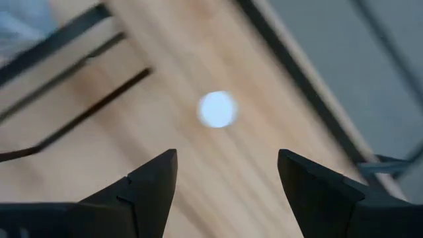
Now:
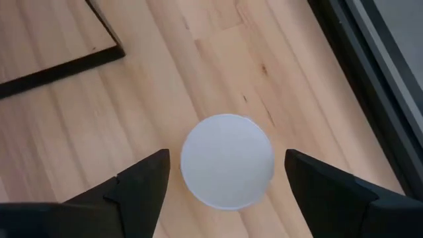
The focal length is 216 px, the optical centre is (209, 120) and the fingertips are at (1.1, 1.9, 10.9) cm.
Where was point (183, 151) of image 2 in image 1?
[201, 110]
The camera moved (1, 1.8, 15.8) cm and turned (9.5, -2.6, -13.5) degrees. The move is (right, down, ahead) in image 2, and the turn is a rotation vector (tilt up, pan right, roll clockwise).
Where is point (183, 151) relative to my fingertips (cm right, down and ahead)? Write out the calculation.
Match in image 1: (201, 110)
Lens distortion: small, but the shift is too small to rely on once the turn is undone
Depth ~ 10.1 cm
Right of the camera = (x - centre x) * depth / focal length = (183 - 209) * 10.1 / 216 = -1.2 cm
Down from the camera = (y - centre y) * depth / focal length = (151 - 120) * 10.1 / 216 = 1.4 cm
Offset = (right, down, depth) - fingertips = (-1.2, 1.4, 10.1) - (1.1, 1.9, 10.9) = (-2.3, -0.5, -0.8) cm
Would closing now pinch that exact spot? maybe
